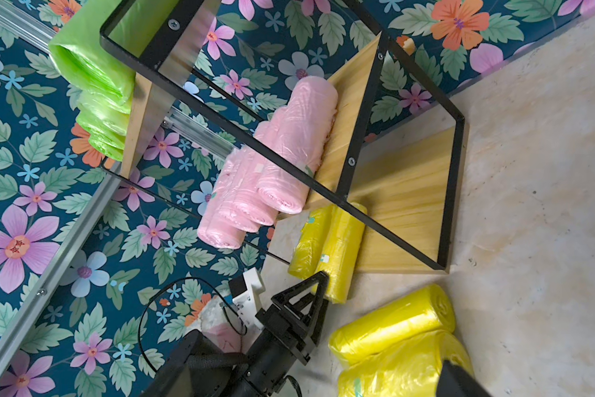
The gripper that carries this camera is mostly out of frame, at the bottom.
Need depth of the pink roll located at (x=306, y=119) from the camera. Round it. Answer: 32 centimeters.
Does the hand have to go higher or lower in its camera image to point at the pink roll located at (x=306, y=119)? Answer: Up.
Please estimate the fingertips' distance from the shelved yellow roll located at (x=344, y=236). Round it. Answer: 36 centimeters.
